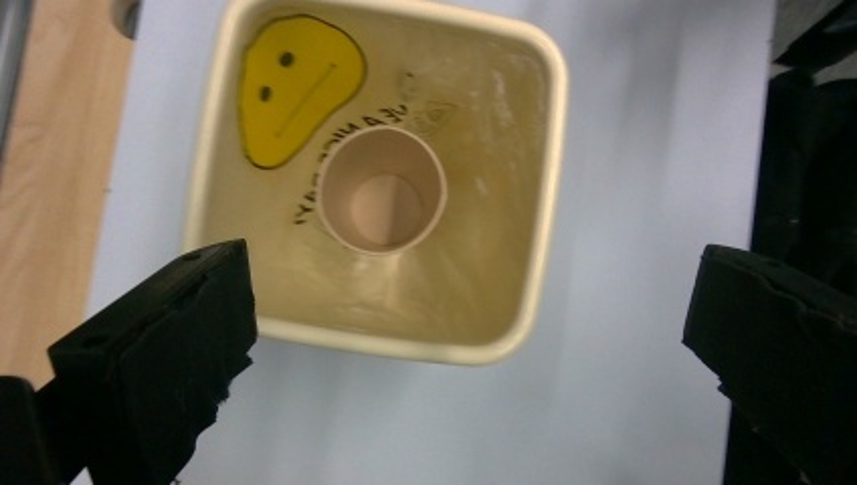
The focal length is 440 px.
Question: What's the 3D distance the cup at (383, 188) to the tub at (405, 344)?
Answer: 156 millimeters

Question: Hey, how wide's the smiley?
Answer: 68 millimeters

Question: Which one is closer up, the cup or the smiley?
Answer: the smiley

